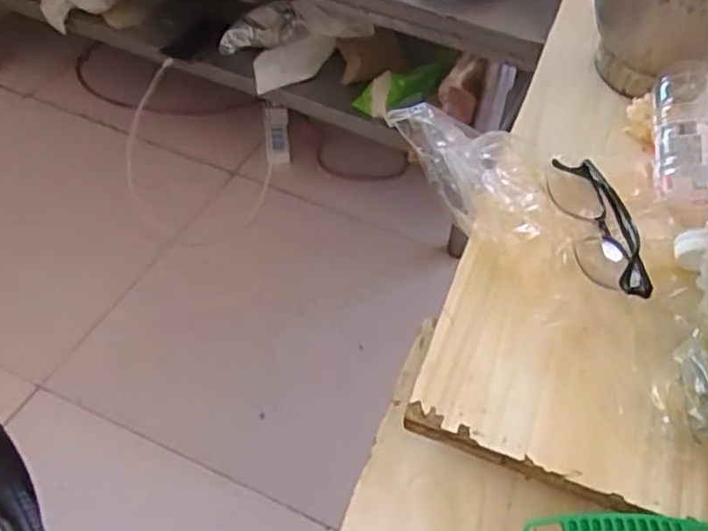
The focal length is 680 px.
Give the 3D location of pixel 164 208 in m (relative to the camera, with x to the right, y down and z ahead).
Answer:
(-0.407, -0.126, 1.504)

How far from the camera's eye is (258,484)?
45.66 inches

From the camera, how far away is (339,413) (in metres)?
1.255

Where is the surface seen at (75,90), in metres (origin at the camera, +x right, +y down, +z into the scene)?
(-0.697, -0.444, 1.742)

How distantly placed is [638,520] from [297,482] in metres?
0.860

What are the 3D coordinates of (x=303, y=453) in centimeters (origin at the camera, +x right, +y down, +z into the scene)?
(-8.3, 31.7, 120.0)

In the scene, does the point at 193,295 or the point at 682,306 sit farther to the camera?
the point at 193,295

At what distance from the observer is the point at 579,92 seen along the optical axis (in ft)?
2.020

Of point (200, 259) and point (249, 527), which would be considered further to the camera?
point (200, 259)

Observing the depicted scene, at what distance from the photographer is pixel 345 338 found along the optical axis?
1.368 metres

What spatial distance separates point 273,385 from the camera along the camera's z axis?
1288mm

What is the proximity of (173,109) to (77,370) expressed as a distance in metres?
0.728

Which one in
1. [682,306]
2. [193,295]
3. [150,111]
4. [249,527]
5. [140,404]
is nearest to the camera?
[682,306]

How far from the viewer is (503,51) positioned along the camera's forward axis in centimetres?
100.5

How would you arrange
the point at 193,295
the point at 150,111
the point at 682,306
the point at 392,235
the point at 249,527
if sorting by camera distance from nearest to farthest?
the point at 682,306, the point at 249,527, the point at 193,295, the point at 392,235, the point at 150,111

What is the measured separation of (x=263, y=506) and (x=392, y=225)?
0.673 metres

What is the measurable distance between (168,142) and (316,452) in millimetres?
828

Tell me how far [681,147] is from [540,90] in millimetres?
161

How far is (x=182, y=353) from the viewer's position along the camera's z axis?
4.292 ft

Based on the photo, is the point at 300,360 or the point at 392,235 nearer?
the point at 300,360

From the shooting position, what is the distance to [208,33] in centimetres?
139.0

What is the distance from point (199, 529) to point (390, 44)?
35.57 inches

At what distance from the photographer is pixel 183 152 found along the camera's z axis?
1.612 meters
